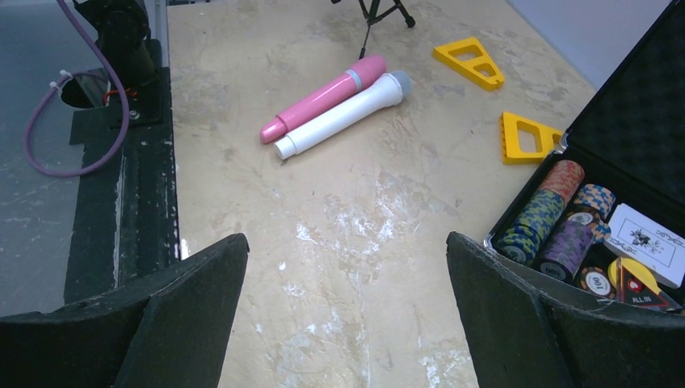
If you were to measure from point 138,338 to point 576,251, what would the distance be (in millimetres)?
424

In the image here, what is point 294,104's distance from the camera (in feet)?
1.63

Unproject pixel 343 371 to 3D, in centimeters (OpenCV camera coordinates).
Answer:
(-0.5, 16.8, 34.1)

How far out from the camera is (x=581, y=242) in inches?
15.20

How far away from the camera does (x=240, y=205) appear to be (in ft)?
1.43

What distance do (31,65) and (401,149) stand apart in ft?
1.91

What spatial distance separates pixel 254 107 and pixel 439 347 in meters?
0.41

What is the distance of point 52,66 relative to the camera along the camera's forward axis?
1.773 feet

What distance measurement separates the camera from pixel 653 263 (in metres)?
0.40

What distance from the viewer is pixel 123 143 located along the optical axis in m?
0.47

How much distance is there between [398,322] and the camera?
0.37 metres

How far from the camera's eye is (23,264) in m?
0.37

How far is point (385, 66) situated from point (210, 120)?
0.926 ft

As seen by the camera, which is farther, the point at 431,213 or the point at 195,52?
the point at 195,52

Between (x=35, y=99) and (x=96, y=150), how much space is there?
0.494 ft

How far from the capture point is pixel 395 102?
1.747 feet

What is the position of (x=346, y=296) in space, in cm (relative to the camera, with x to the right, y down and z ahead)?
(-0.3, 10.6, 38.2)

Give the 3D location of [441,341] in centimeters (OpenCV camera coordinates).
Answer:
(9.6, 14.8, 36.3)

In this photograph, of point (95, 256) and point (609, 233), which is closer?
point (95, 256)

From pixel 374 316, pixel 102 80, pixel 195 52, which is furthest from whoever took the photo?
pixel 195 52

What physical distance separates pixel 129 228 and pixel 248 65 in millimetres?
328

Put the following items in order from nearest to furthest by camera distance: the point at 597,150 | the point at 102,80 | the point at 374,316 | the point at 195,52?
the point at 374,316 → the point at 597,150 → the point at 102,80 → the point at 195,52

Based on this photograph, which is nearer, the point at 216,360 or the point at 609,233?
the point at 216,360
